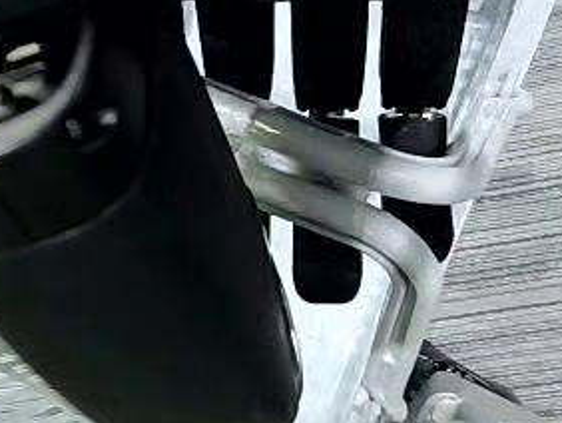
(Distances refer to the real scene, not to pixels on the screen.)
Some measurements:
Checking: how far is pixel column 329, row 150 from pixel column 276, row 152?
0.4 inches
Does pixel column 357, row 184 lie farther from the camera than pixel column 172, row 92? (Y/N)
Y
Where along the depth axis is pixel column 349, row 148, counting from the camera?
4.4 inches
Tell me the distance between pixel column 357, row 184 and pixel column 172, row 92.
2.2 inches
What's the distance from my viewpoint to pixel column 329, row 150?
4.3 inches
